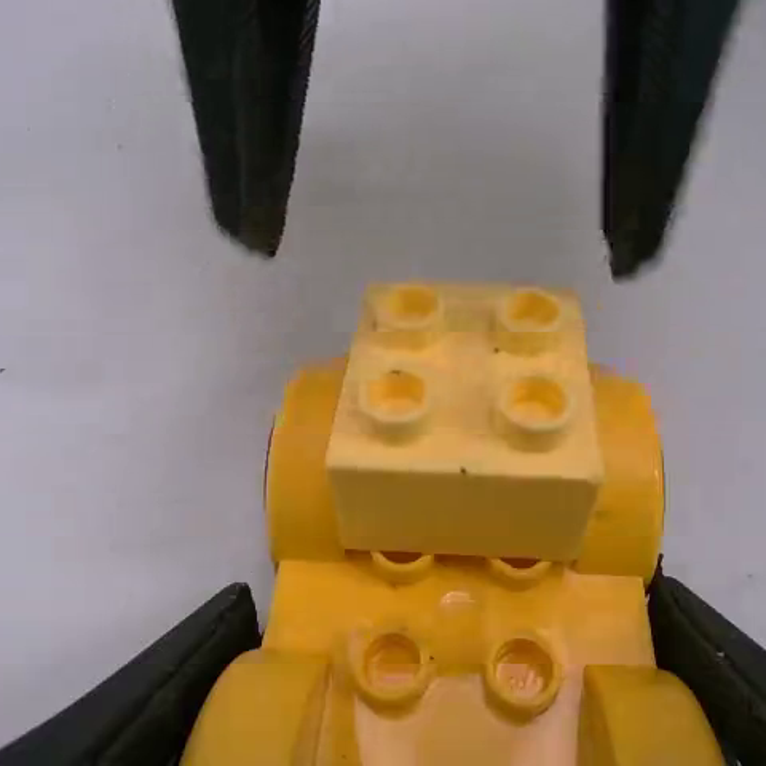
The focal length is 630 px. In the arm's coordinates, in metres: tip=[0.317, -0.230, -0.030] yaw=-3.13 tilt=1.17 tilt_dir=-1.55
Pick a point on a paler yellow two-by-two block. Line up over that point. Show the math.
Paler yellow two-by-two block: at (463, 423)
Where the gripper would land: (450, 615)
Error right in the image ≈ 0.003 m
Error up in the image ≈ 0.011 m
Image right, in the arm's axes = (cos(yaw), sin(yaw)) = (cos(-3.13), sin(-3.13)) = (-1.000, -0.012)
Image up, in the arm's axes = (-sin(yaw), cos(yaw)) = (0.012, -1.000)
Move = error right · image right + error up · image up = 0.003 · (-1.000, -0.012) + 0.011 · (0.012, -1.000) = (-0.003, -0.011) m
New position = tip + move = (0.317, -0.230) + (-0.003, -0.011) = (0.314, -0.241) m
Length of the move = √((-0.003)² + (-0.011)²) = 0.011 m
Already lined up (within 0.02 m)? 0.011 < 0.02, so yes
